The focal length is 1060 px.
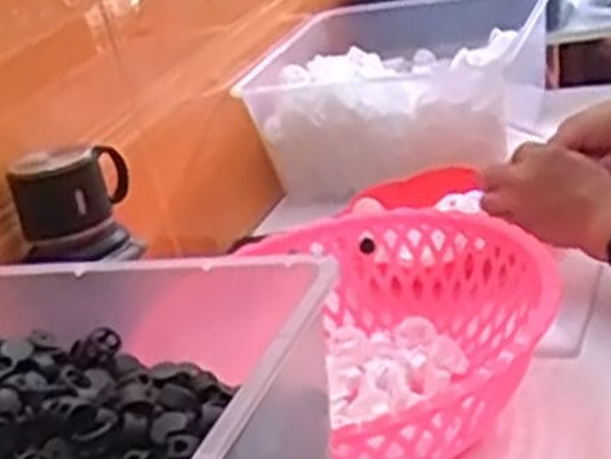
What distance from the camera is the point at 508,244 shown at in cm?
78.4

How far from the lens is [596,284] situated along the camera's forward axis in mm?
819

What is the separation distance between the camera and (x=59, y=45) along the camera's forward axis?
888mm

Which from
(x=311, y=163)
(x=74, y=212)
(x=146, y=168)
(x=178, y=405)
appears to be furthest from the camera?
(x=311, y=163)

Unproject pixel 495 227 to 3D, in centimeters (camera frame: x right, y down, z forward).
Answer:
(14.2, -0.2, 79.0)

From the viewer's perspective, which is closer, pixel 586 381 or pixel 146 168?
pixel 586 381

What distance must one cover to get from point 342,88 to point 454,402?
0.515m

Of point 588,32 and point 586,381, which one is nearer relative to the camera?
point 586,381

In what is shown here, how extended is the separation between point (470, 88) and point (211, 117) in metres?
0.255

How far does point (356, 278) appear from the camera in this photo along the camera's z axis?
879mm

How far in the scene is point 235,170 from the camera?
3.607 ft

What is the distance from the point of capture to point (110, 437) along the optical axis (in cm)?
46.6

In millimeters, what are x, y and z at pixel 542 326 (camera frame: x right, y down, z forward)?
(147, 60, 653)

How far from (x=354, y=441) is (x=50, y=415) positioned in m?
0.197

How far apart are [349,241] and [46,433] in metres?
0.421

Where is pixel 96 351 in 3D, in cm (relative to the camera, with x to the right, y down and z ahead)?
(-10.6, 6.2, 54.8)

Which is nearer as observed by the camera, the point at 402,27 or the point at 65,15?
the point at 65,15

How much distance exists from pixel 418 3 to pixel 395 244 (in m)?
0.471

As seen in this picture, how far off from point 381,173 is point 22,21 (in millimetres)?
405

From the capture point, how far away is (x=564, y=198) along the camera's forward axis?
2.677 ft

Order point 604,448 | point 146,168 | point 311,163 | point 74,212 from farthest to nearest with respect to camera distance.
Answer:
1. point 311,163
2. point 146,168
3. point 74,212
4. point 604,448

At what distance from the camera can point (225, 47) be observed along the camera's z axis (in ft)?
4.305

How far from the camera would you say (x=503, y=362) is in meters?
0.646
